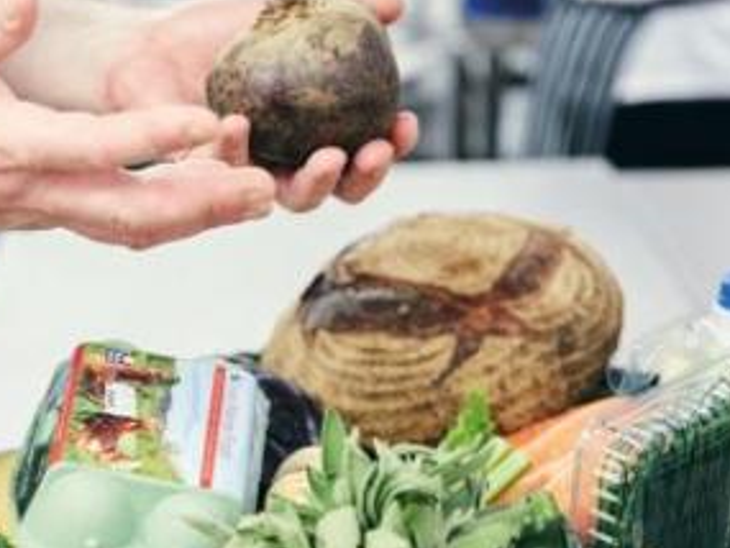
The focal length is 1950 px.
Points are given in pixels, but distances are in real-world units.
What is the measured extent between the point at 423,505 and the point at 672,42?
2550 mm

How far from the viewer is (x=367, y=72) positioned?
47.9 inches

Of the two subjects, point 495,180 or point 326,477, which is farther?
point 495,180

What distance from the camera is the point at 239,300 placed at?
6.91 ft

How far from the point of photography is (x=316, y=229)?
239 cm

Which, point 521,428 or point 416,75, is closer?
point 521,428

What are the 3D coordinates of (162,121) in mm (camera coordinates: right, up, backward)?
(-107, 81, -1034)

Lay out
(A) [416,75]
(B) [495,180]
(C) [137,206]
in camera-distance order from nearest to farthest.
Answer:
(C) [137,206], (B) [495,180], (A) [416,75]

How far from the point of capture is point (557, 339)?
3.84 feet

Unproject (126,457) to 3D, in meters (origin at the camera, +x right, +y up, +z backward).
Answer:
(-0.12, -0.09, -0.97)

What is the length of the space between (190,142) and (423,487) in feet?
0.86

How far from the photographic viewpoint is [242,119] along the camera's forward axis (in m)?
1.19

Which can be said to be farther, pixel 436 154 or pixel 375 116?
pixel 436 154

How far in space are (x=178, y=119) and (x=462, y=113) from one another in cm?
386

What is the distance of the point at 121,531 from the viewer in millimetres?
947

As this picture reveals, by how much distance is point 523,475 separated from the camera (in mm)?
1044

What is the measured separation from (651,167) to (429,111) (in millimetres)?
1481

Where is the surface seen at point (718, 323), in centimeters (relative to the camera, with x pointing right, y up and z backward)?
(22, -3, -119)

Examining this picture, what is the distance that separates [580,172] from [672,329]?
142 centimetres

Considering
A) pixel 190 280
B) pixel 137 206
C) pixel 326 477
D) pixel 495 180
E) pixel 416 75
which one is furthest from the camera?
pixel 416 75

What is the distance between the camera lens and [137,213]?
3.59ft

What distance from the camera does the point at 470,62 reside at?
487 cm

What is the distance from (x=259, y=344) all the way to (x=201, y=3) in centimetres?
58
